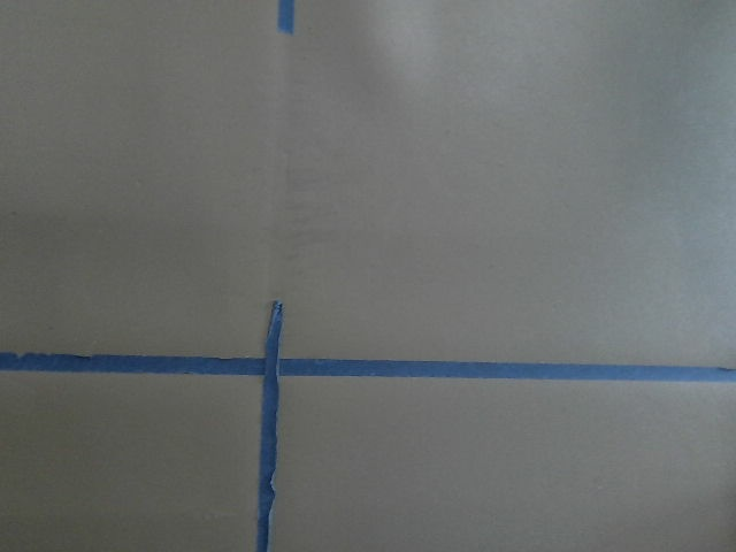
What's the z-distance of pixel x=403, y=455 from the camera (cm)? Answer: 31.6 cm
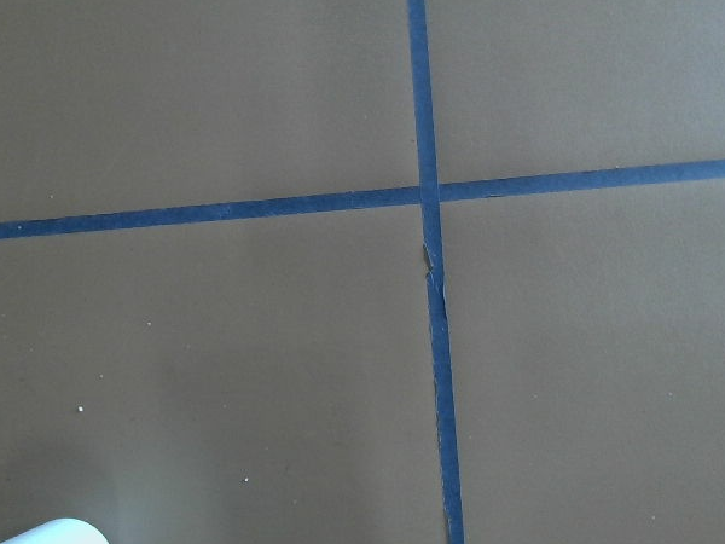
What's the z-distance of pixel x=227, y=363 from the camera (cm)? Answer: 32.4 cm
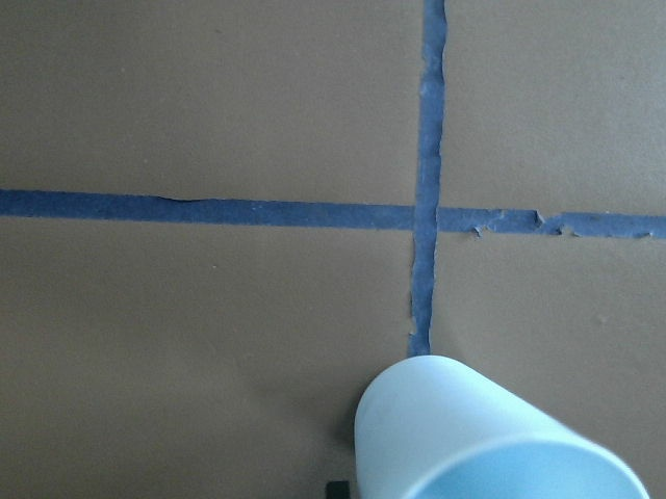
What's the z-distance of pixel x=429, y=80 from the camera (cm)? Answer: 19.0 cm
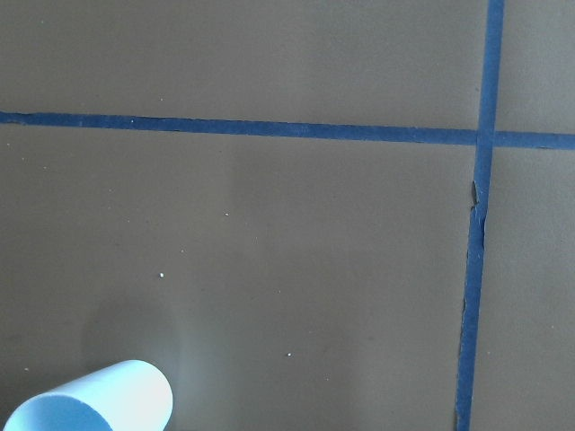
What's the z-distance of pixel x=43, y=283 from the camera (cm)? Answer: 31.7 cm
